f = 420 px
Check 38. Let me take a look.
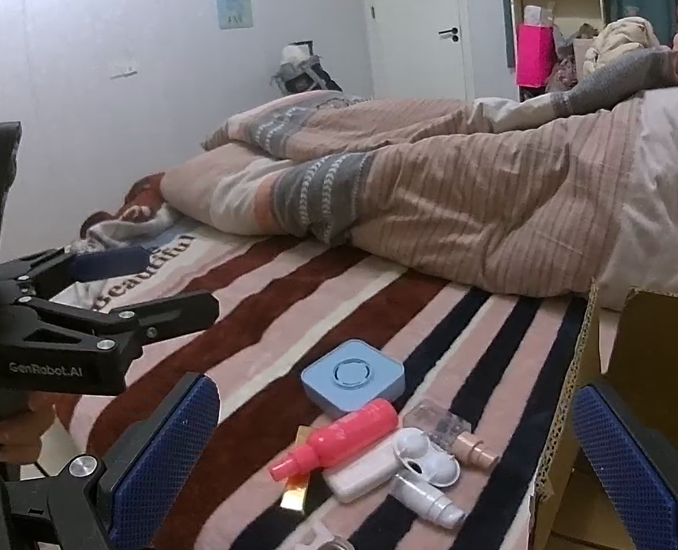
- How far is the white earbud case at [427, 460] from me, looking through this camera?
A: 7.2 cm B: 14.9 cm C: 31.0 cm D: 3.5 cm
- C
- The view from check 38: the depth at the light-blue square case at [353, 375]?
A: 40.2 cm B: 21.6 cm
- A
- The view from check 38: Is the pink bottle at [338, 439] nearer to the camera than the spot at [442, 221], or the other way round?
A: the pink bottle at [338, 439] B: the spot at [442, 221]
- A
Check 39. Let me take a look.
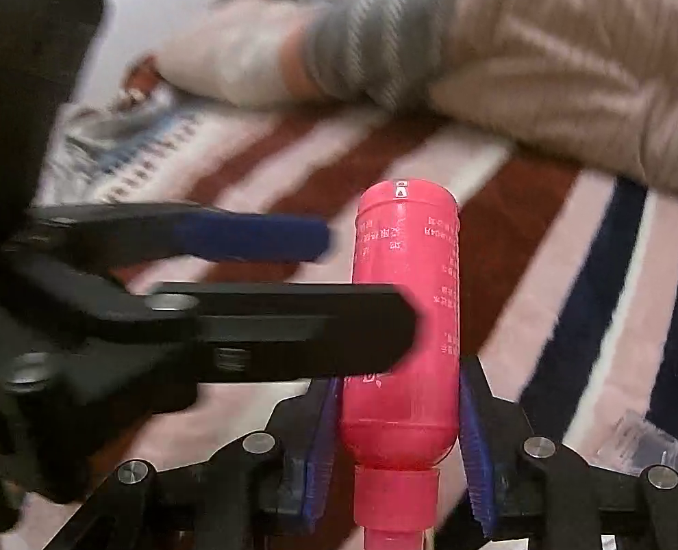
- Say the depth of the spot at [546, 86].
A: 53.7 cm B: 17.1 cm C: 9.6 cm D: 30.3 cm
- D
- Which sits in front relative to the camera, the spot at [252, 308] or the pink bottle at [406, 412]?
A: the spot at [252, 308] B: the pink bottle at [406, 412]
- A
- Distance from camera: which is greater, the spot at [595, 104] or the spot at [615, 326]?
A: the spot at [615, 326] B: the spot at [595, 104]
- B
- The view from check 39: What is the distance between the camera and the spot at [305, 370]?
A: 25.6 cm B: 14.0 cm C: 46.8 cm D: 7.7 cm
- D
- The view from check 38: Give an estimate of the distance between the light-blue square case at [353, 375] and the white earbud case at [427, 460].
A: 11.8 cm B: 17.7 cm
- A
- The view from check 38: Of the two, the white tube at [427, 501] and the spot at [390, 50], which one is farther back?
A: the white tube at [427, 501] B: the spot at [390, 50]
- B
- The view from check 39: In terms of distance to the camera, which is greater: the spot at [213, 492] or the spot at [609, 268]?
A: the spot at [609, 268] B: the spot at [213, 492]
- A
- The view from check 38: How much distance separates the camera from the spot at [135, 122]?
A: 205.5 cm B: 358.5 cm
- A
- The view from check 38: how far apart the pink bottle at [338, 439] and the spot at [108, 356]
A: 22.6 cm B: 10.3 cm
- A
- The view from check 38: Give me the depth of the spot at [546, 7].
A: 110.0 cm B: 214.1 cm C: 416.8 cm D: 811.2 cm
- B
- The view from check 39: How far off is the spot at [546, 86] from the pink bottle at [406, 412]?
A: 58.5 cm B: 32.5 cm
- B
